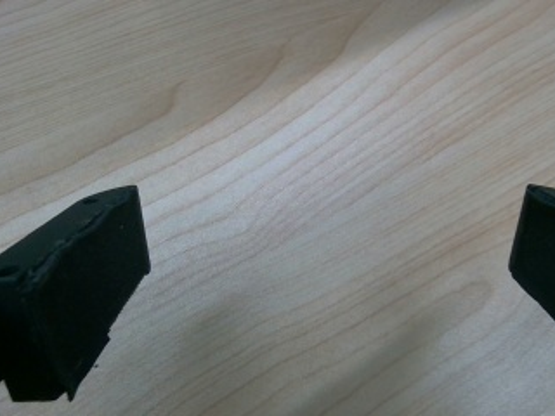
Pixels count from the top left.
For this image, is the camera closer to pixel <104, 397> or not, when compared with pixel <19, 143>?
yes

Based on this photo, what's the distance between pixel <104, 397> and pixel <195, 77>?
Estimated: 127 millimetres.

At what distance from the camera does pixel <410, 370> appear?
Its depth is about 114 millimetres.

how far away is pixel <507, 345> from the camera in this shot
I'd estimate 115 millimetres.

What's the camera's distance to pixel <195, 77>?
Depth: 169 millimetres.

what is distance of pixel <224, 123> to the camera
It's roughly 157 millimetres from the lens.

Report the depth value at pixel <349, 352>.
Around 117 millimetres.

